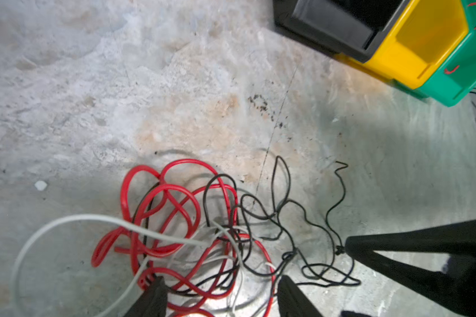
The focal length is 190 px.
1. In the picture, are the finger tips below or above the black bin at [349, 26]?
below
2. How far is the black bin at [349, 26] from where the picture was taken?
7 inches
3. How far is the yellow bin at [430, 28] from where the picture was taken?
10 inches
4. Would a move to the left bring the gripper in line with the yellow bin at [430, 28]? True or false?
false
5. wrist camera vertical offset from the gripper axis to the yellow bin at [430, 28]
up: 5 inches
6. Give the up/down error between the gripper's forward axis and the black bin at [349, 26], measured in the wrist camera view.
up: 5 inches
